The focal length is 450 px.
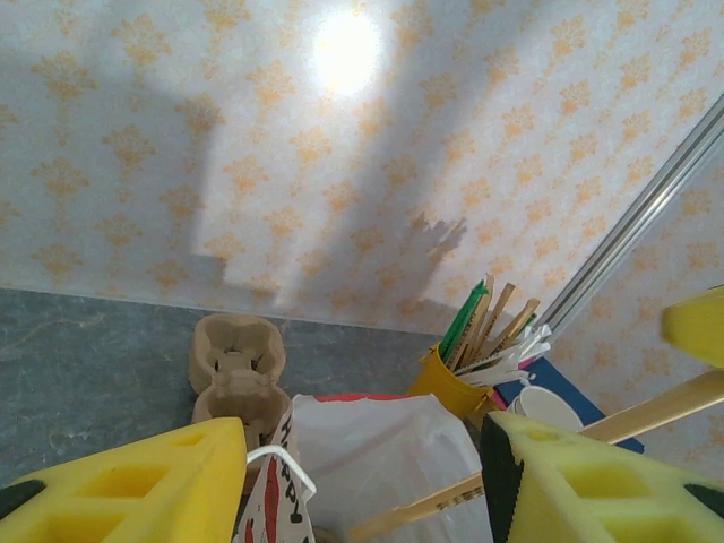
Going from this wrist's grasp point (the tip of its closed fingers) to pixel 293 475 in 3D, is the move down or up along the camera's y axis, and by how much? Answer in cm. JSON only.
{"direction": "down", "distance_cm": 8.1}

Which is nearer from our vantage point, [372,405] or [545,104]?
[372,405]

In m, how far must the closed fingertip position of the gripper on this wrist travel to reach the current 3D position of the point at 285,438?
0.205

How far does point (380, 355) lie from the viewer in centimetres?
76.0

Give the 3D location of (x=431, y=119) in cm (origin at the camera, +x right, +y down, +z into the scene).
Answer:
(10.5, -21.5, 62.2)

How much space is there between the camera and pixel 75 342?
554 millimetres

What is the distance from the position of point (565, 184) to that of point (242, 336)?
587mm

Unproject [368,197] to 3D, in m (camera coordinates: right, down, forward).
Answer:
(0.018, -0.114, 0.675)

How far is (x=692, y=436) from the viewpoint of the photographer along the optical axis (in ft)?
2.341

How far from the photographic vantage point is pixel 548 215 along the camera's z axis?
31.32 inches

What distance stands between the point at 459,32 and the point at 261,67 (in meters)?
0.253

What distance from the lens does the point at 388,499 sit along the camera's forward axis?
384 millimetres

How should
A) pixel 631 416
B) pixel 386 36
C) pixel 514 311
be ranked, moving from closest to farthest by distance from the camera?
pixel 631 416
pixel 386 36
pixel 514 311

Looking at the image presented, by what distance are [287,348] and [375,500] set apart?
0.326 meters

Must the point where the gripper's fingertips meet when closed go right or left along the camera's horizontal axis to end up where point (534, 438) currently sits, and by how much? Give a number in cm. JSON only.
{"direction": "right", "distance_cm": 3.0}

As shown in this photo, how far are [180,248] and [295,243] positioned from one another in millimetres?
169

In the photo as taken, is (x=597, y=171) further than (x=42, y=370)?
Yes

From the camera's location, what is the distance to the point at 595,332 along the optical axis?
89.4 cm

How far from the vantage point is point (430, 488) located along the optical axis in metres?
0.332

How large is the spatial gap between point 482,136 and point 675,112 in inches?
13.73

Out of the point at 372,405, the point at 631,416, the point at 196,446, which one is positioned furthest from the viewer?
the point at 372,405

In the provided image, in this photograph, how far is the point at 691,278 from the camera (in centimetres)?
74.9

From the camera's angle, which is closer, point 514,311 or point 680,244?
point 680,244

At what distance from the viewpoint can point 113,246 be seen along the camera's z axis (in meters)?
0.614

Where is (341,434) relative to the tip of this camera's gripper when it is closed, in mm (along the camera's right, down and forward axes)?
(-13, 89, 246)

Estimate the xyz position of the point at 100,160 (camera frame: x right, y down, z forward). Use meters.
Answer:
(-0.314, -0.138, 0.541)

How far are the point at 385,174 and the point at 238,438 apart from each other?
0.600m
